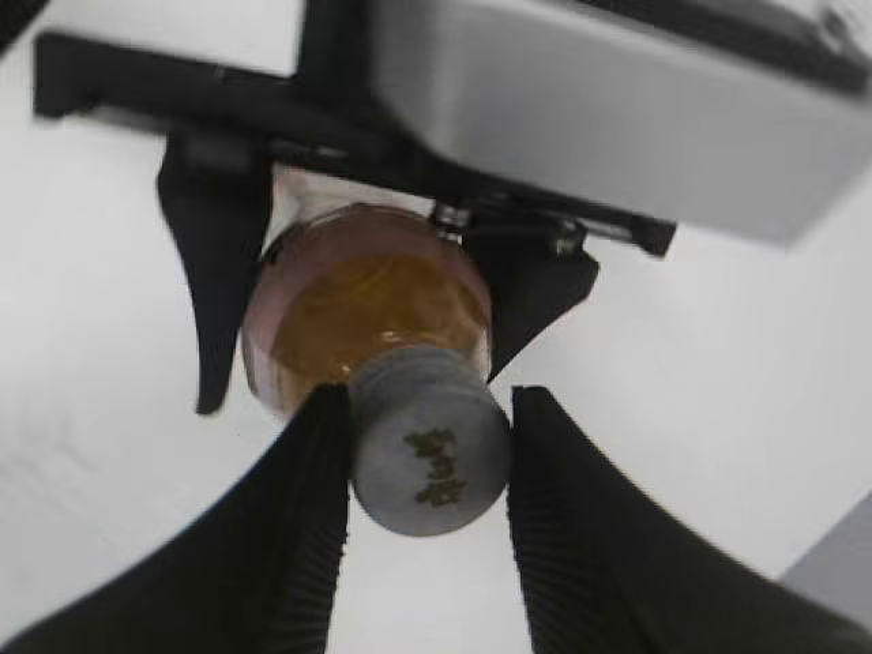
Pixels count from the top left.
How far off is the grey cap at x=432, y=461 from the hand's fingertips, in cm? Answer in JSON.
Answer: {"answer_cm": 1}
